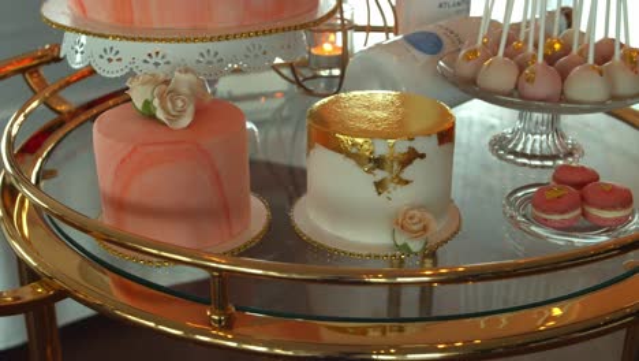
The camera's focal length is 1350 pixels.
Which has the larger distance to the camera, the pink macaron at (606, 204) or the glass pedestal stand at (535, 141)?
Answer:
The glass pedestal stand.
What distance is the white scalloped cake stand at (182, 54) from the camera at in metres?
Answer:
Approx. 1.26 m.
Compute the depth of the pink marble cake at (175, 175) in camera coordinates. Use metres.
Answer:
Approx. 1.14 m.
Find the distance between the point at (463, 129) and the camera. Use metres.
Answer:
Approx. 1.49 m.
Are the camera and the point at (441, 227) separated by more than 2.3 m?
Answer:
No.
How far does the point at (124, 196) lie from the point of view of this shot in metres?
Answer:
Approx. 1.17 m.
